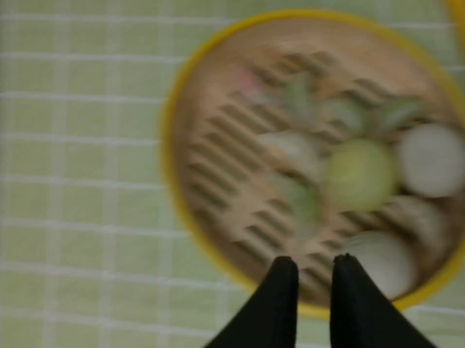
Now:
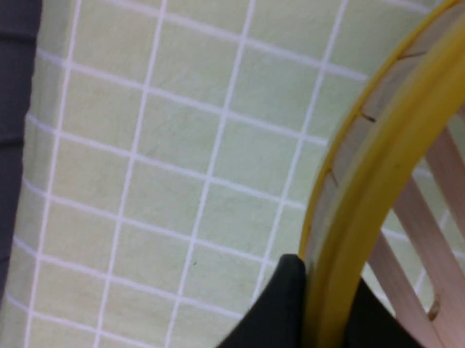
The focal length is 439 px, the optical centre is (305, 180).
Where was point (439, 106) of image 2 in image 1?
moved
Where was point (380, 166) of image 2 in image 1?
moved
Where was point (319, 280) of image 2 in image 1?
on the gripper
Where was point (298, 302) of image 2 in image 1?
on the gripper
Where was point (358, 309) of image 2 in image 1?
on the gripper
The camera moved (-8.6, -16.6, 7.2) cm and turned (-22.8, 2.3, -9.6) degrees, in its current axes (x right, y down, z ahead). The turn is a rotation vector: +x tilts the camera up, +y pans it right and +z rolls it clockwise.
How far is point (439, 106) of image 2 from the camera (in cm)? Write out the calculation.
Match in image 1: it moved, so can't triangulate
Depth ≈ 7.4 cm
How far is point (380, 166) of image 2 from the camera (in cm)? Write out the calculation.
Match in image 1: it moved, so can't triangulate
Depth ≈ 7.7 cm
